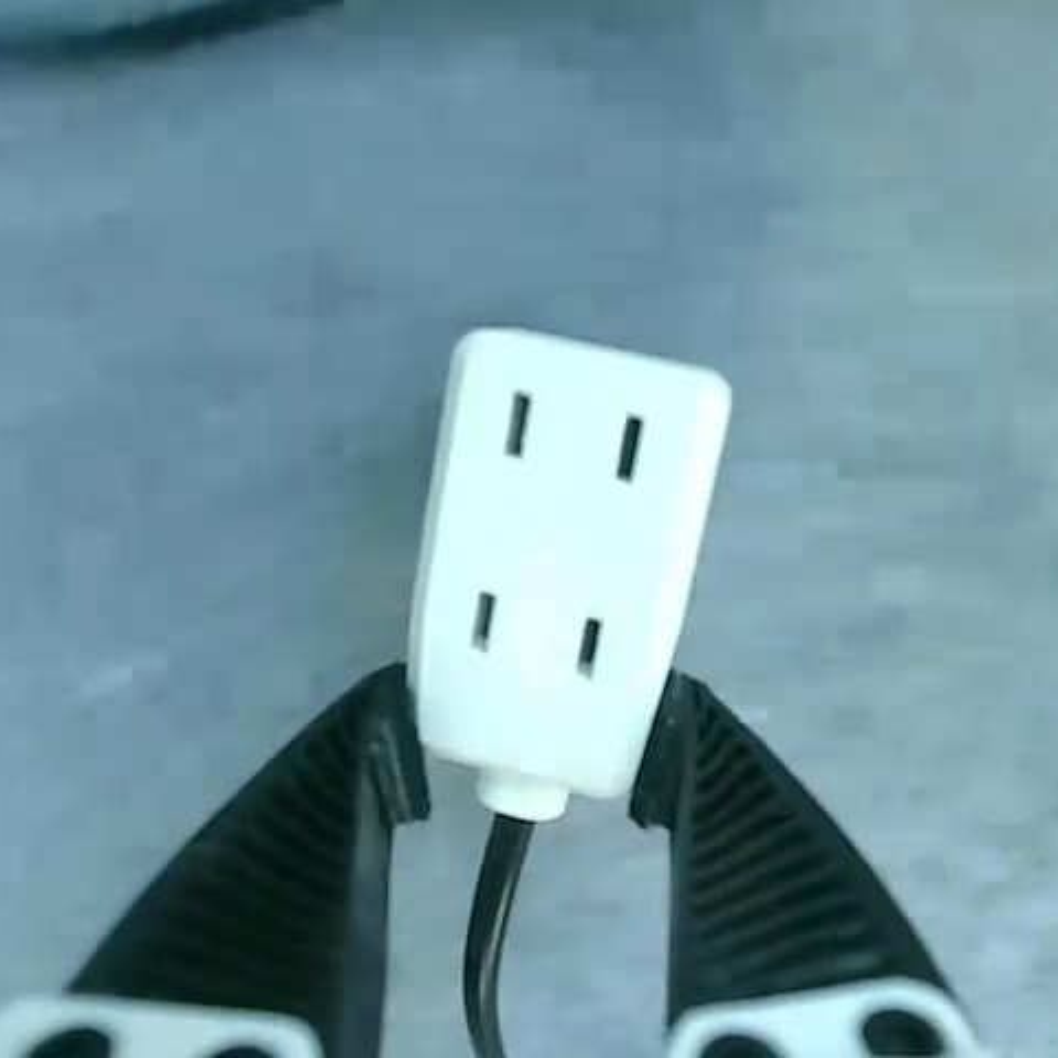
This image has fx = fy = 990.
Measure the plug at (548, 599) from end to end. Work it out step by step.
Actual size ~ 5.8 cm
Opposite edges: (505, 814), (599, 347)
Size in the image = sqrt((599 - 505)**2 + (814 - 347)**2) = 476 px
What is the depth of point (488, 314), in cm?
12.8
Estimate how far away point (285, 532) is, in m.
0.139
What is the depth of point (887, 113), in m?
0.119
